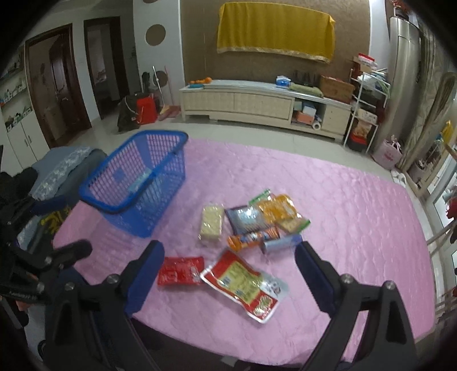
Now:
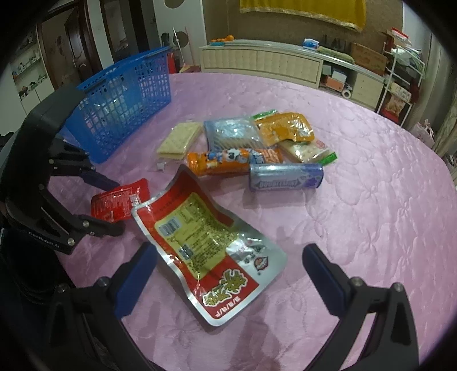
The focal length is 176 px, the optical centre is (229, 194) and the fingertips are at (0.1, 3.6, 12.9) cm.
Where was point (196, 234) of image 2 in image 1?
[242, 283]
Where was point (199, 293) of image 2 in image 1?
[251, 310]
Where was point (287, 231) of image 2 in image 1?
[286, 272]
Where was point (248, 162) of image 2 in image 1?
[262, 240]
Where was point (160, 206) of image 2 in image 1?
[216, 270]
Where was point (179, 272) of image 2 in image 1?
[240, 303]
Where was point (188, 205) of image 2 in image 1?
[233, 268]
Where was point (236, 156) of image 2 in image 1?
[256, 239]
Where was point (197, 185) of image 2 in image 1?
[236, 256]
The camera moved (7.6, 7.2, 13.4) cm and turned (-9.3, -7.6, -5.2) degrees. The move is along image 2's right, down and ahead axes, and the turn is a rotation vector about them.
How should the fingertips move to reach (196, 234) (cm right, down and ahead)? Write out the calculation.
Same point in image 1: (242, 283)
Lens distortion: small
Corrected for the turn = (242, 283) rotated by (9.3, 7.6, 5.2) degrees = (258, 252)
Shift in x = 258 − 196 = 62 px
Pixels from centre = 258 − 229 = 29 px
Depth = (focal length × move right − pixels from centre × move ahead) ÷ shift = (176 × 7.6 − 29 × 13.4) ÷ 62 = (1337.6 − 388.6) ÷ 62 = 949 ÷ 62 = 15.3 cm
Right of the camera = (x − centre x) × depth ÷ focal length = (196 − 229) × 15.3 ÷ 176 = -2.9 cm
Down from the camera = (y − centre y) × depth ÷ focal length = (234 − 194) × 15.3 ÷ 176 = 3.5 cm
From the fingertips = (right, down, depth) − fingertips = (-2.9, 3.5, 15.3) − (0.1, 3.6, 12.9) = (-3.0, -0.1, 2.4) cm
Would closing now pinch that exact spot? no
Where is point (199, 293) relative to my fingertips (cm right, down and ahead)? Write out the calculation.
Same point in image 1: (251, 310)
Lens distortion: too large to triangulate
Depth by eye ≈ 11.9 cm
Right of the camera ≈ -2.3 cm
Down from the camera ≈ 7.7 cm
From the fingertips = (right, down, depth) − fingertips = (-2.3, 7.7, 11.9) − (0.1, 3.6, 12.9) = (-2.4, 4.1, -1.0) cm
Would closing now pinch that exact spot? no
